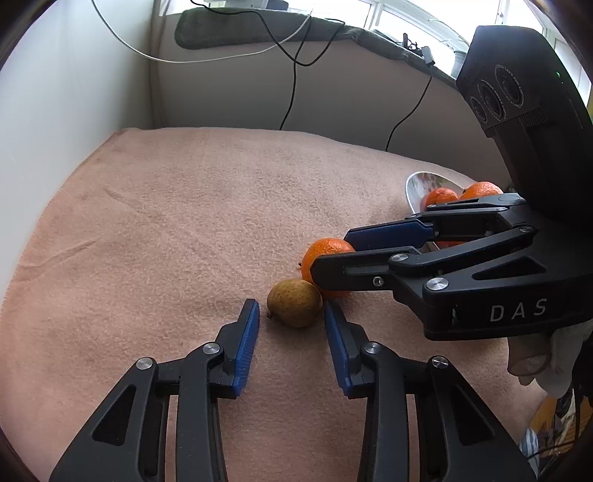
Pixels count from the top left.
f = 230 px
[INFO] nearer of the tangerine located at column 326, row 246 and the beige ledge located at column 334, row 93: The tangerine
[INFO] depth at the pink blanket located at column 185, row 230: 15.1 cm
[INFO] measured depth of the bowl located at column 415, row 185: 20.8 cm
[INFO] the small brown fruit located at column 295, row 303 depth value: 11.1 cm
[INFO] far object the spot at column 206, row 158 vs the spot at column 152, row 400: The spot at column 206, row 158
